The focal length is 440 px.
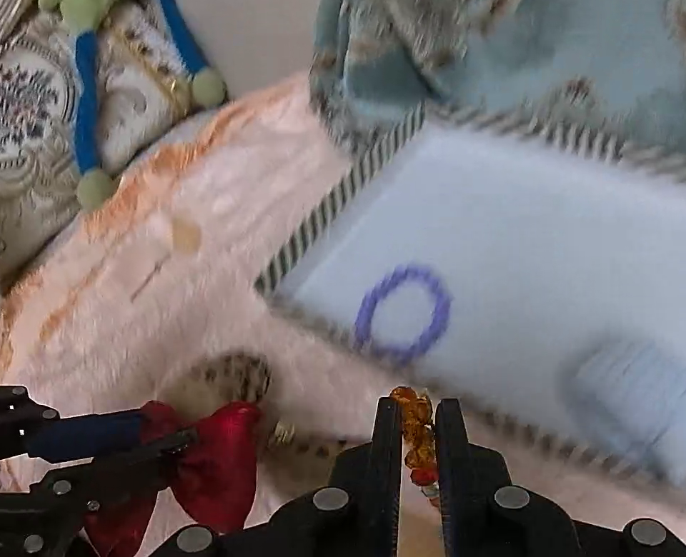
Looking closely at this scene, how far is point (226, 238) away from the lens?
0.409m

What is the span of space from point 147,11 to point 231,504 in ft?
2.950

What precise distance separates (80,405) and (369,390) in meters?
0.229

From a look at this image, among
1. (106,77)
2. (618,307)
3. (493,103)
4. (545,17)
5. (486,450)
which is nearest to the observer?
(486,450)

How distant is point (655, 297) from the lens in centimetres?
22.1

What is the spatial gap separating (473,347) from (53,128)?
2.344 ft

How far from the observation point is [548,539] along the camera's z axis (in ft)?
0.197

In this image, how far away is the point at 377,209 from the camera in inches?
14.02

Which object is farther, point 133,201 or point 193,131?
point 193,131

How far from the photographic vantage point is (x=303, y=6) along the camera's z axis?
523mm

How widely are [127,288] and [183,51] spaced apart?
1.750 feet

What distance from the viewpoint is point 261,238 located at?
361mm

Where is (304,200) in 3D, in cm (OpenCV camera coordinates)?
(-3.5, -6.9, 38.7)

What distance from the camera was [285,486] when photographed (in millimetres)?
207

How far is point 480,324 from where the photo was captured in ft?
0.846

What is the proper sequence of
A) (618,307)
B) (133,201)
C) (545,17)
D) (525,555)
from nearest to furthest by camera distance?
(525,555)
(618,307)
(545,17)
(133,201)

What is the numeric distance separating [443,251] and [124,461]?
0.788 feet

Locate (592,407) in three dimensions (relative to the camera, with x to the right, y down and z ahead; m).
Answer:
(0.117, 0.061, 0.178)

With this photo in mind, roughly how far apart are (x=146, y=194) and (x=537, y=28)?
0.466m

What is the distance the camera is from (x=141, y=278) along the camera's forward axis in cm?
41.6

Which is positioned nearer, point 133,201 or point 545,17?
point 545,17

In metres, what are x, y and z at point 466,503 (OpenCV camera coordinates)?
(0.022, 0.043, 0.074)

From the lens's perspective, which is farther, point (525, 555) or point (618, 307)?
point (618, 307)
